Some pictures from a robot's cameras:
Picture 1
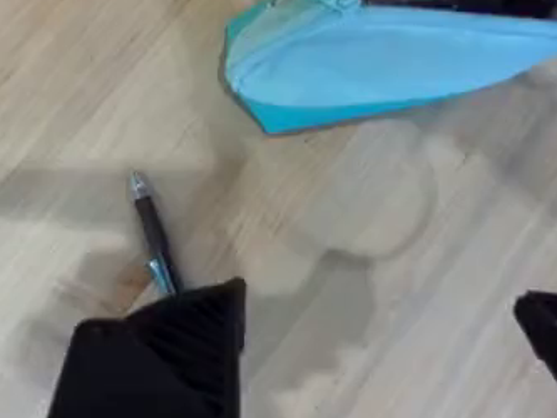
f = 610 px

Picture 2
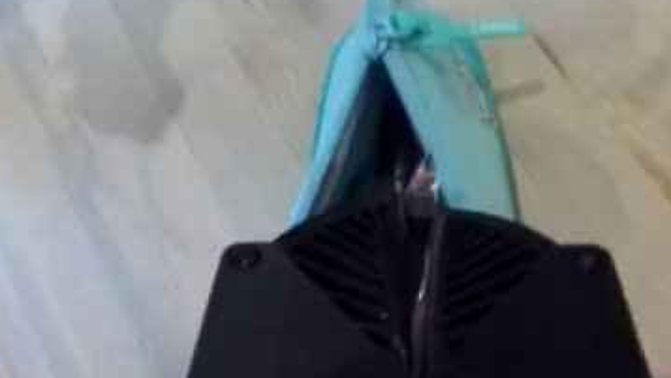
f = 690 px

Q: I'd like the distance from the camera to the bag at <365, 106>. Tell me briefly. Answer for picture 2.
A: 25.5 centimeters, roughly.
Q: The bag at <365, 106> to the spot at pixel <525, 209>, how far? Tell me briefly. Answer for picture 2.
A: Somewhere around 11.1 centimeters.
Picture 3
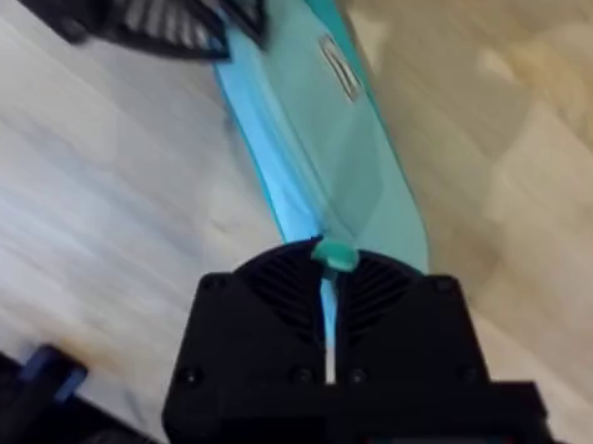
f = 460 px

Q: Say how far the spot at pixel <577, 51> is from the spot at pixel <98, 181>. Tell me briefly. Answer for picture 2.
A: ~25.9 centimeters
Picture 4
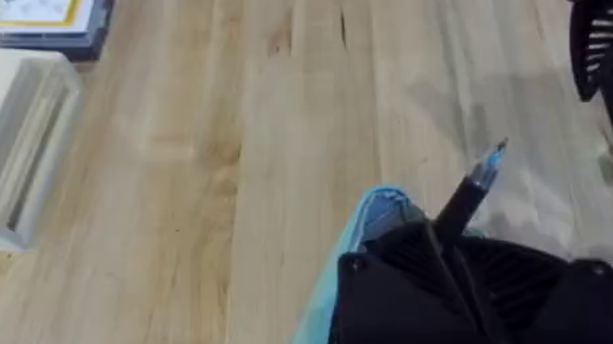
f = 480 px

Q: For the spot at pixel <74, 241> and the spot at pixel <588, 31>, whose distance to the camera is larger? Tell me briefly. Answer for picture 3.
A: The spot at pixel <74, 241> sits farther back.
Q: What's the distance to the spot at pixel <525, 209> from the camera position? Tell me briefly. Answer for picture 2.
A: Depth: 32.1 centimeters.
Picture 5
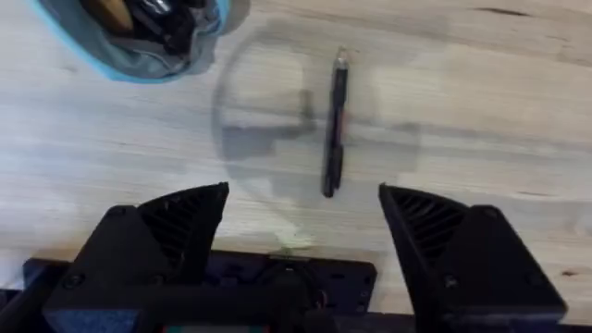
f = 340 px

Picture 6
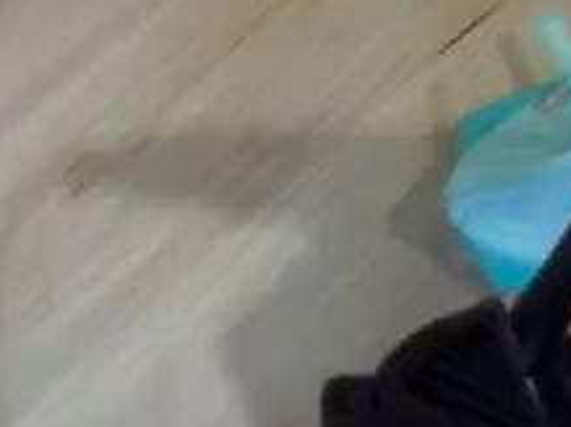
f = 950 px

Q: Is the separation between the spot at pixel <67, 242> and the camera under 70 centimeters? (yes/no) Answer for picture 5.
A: yes
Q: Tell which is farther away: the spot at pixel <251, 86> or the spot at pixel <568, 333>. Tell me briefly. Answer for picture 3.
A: The spot at pixel <568, 333> is farther.
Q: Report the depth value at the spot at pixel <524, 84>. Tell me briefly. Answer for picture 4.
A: Depth: 52.0 centimeters.
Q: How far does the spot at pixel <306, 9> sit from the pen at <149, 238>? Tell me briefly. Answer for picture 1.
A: 16.0 centimeters or so.
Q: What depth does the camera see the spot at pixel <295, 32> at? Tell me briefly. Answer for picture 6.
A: I'd say 41.4 centimeters.
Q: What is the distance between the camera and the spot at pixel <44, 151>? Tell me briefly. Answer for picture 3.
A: The spot at pixel <44, 151> sits about 33.0 centimeters away.
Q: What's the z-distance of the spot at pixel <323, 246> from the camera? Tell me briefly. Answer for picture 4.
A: The depth is 43.4 centimeters.
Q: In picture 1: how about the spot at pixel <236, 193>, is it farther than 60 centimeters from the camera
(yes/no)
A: no
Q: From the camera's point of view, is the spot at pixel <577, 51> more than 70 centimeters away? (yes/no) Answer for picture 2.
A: no
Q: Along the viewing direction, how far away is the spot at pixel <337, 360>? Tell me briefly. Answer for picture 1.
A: It's 40.5 centimeters away.
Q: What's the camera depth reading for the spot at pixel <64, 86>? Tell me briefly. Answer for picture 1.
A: Around 37.1 centimeters.
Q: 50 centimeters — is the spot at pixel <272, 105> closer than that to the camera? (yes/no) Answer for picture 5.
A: yes
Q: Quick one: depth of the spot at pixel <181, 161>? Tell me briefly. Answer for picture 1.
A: About 38.7 centimeters.
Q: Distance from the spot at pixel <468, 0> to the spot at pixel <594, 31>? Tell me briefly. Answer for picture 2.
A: roughly 6.6 centimeters
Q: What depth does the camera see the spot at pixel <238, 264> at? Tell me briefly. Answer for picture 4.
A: 42.7 centimeters.
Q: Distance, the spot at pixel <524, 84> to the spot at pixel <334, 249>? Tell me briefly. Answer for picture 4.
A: roughly 28.2 centimeters
